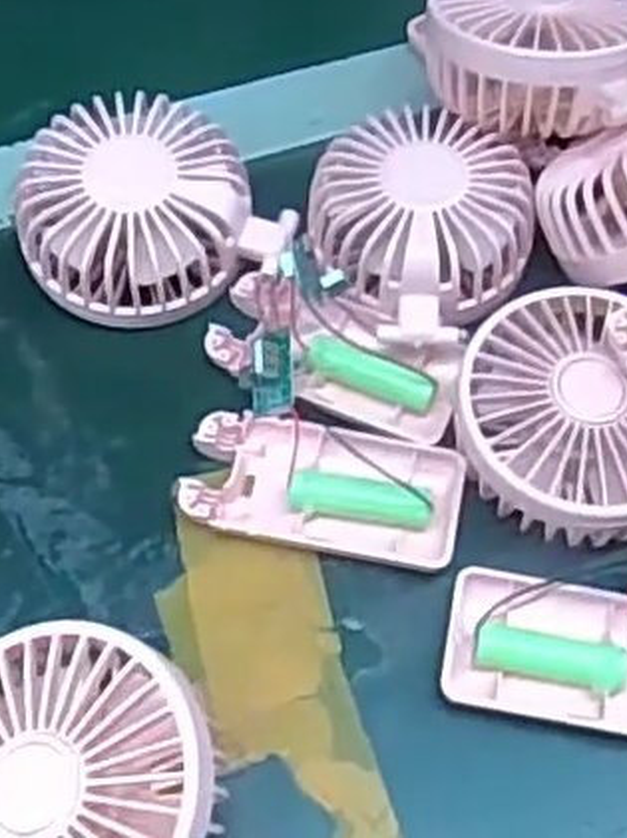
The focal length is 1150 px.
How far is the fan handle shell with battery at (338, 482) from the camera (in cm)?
39.5
